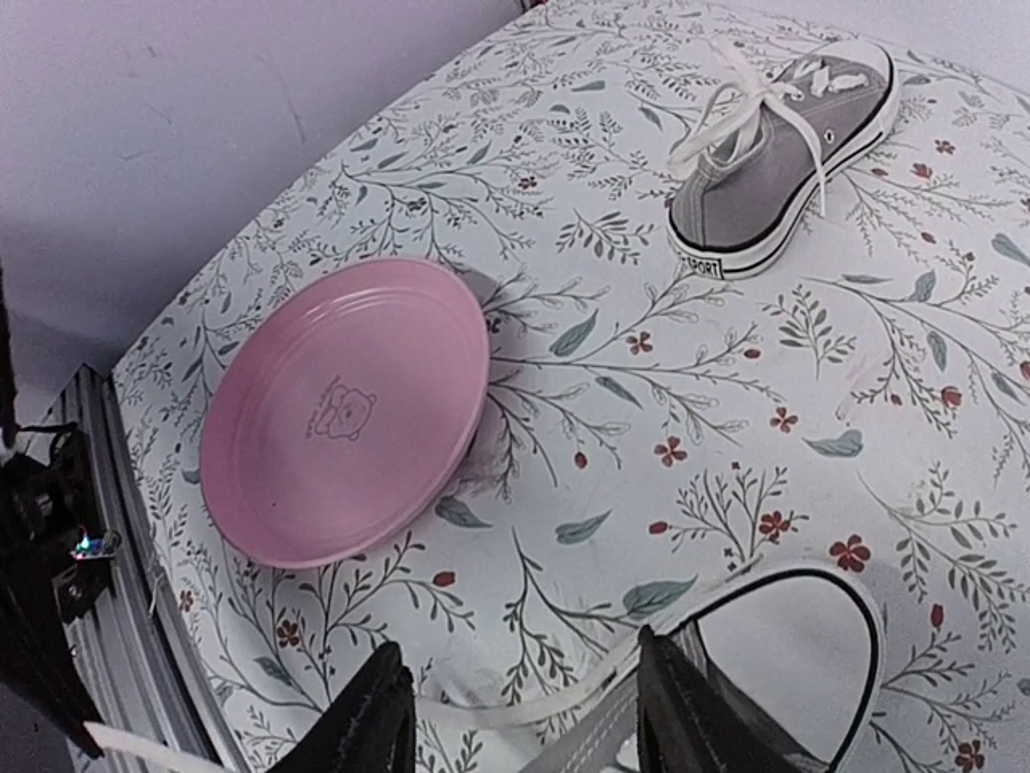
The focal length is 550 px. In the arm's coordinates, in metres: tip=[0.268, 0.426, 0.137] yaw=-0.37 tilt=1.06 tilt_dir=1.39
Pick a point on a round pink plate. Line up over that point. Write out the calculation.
Round pink plate: pixel (345, 411)
Spot straight below the gripper: (624, 681)
Error right in the image: about -0.147 m
Error up in the image: about 0.152 m
Image right, in the arm's axes = (cos(yaw), sin(yaw)) = (cos(-0.37), sin(-0.37)) = (0.932, -0.362)
Image up, in the arm's axes = (-sin(yaw), cos(yaw)) = (0.362, 0.932)
Move = error right * image right + error up * image up = -0.147 * (0.932, -0.362) + 0.152 * (0.362, 0.932) = (-0.082, 0.195) m
Goal = tip + move = (0.268, 0.426) + (-0.082, 0.195) = (0.186, 0.621) m
Distance to move = sqrt((-0.082)^2 + 0.195^2) = 0.212 m
Lined up already (within 0.02 m)? 0.212 >= 0.02, so no
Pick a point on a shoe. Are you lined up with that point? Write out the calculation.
Shoe: pixel (802, 124)
Spot straight below the gripper: (624, 681)
Error right in the image: about 0.140 m
Error up in the image: about 0.238 m
Image right, in the arm's axes = (cos(yaw), sin(yaw)) = (cos(-0.37), sin(-0.37)) = (0.932, -0.362)
Image up, in the arm's axes = (-sin(yaw), cos(yaw)) = (0.362, 0.932)
Move = error right * image right + error up * image up = 0.140 * (0.932, -0.362) + 0.238 * (0.362, 0.932) = (0.217, 0.171) m
Goal = tip + move = (0.268, 0.426) + (0.217, 0.171) = (0.485, 0.597) m
Distance to move = sqrt(0.217^2 + 0.171^2) = 0.276 m
Lined up (within 0.02 m)? 0.276 >= 0.02, so no
